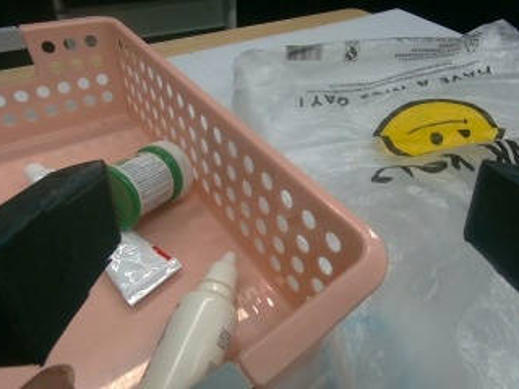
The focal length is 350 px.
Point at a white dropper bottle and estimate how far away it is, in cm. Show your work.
Location: (198, 333)
Endpoints: (171, 314), (231, 343)
Size in the image = sqrt((231 - 171)^2 + (343 - 314)^2) = 67 px
Real size: about 3.0 cm
Distance = focal length * real size / size in the image = 350 * 3.0 / 67 = 15.7 cm
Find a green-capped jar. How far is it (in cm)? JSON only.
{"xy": [148, 179], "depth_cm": 20.3}
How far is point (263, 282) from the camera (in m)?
0.203
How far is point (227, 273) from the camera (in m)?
0.181
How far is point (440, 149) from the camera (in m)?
0.308
